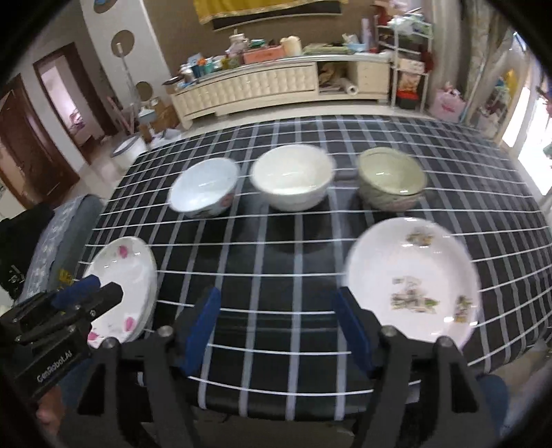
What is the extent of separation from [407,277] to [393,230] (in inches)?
2.39

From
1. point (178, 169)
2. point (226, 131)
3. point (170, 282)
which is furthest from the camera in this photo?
point (226, 131)

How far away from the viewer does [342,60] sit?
3.492 feet

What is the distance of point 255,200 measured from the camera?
0.330 m

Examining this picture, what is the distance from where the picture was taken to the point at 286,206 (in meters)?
0.274

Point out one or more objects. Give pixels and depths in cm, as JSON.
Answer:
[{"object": "plain cream bowl", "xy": [292, 180], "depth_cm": 32.3}, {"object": "grey-patterned bowl", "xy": [392, 179], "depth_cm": 29.0}]

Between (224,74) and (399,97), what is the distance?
53.29 inches

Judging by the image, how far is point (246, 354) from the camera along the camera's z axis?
0.205 metres

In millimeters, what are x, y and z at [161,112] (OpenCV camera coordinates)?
(-1036, -1094, 1455)

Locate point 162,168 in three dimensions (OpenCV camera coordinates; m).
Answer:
(-0.286, -0.163, 0.453)

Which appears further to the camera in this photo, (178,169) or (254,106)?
(254,106)

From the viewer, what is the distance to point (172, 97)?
128.0 cm

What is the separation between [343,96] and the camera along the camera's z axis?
52.27 inches

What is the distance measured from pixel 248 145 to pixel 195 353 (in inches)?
16.93

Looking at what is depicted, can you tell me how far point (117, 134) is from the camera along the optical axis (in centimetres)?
234.9

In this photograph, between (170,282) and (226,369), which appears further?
(170,282)

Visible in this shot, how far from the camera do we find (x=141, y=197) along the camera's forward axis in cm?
40.3

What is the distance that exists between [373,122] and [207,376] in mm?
583
